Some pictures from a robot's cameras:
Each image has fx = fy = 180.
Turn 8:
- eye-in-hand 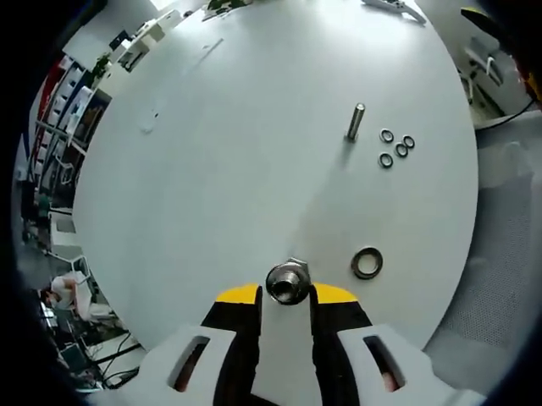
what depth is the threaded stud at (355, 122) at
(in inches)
6.2 inches
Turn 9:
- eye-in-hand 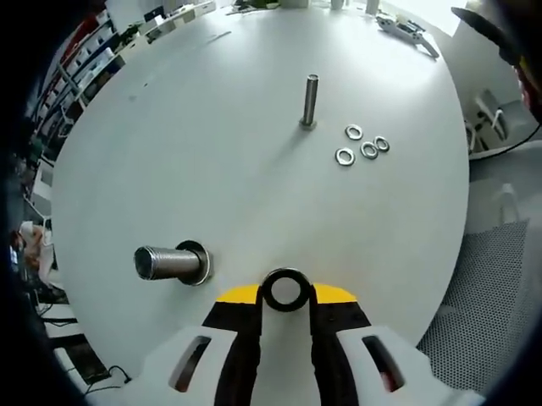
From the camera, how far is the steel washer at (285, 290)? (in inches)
5.1 inches
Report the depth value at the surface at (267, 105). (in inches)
7.1 inches
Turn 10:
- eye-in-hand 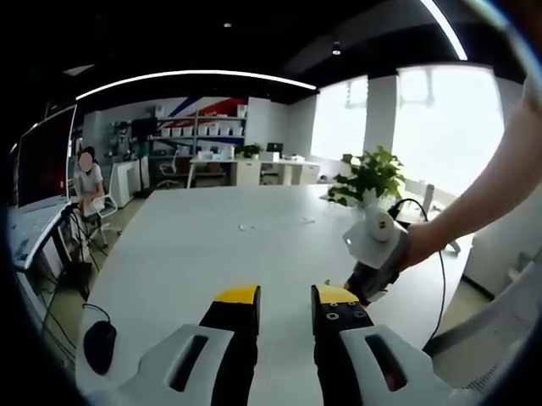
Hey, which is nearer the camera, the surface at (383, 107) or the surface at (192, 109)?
The surface at (383, 107)
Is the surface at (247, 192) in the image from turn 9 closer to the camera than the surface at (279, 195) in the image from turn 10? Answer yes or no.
Yes
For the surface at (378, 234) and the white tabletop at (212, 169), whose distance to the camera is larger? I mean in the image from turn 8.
The white tabletop at (212, 169)
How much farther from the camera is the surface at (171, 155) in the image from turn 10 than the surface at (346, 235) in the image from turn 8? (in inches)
163.6 inches
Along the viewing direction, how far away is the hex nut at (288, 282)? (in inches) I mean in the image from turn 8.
4.8 inches
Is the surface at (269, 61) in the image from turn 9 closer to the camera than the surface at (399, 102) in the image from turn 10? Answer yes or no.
Yes
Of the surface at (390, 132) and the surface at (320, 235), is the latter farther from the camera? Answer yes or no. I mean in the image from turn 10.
No
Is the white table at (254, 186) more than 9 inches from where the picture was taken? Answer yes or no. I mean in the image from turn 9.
No
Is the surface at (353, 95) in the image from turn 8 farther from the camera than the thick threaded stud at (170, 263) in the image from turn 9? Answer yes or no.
Yes
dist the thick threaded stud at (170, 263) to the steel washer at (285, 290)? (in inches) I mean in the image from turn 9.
3.4 inches
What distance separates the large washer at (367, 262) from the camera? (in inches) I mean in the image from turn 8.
6.8 inches
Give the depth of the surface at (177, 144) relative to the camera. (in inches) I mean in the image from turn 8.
9.5 inches
